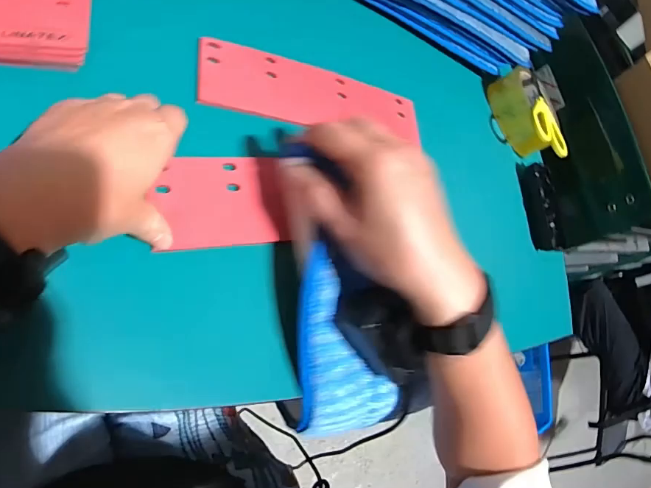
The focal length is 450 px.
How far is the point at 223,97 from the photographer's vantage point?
316 mm

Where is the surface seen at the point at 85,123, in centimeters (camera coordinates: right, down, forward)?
(-10.9, -5.6, 18.2)

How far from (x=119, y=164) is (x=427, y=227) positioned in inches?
6.54

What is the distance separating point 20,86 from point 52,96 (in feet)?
0.078

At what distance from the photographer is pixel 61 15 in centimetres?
23.6

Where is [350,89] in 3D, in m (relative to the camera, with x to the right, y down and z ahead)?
(0.027, -0.138, 0.396)

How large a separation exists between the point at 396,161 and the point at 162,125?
12.8 cm

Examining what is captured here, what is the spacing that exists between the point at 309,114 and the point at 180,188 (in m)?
0.135

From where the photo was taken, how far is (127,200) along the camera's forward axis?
18.9 cm

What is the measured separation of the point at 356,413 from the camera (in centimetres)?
32.5

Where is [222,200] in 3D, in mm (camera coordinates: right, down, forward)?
(-68, -29, 295)

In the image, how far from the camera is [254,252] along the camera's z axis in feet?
0.981

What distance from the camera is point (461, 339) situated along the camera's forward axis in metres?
0.258

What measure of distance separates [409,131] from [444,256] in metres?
0.208

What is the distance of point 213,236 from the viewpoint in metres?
0.283

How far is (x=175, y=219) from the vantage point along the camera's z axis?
0.272 metres

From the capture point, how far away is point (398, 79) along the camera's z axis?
1.571ft

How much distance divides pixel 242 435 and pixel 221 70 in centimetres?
37.5
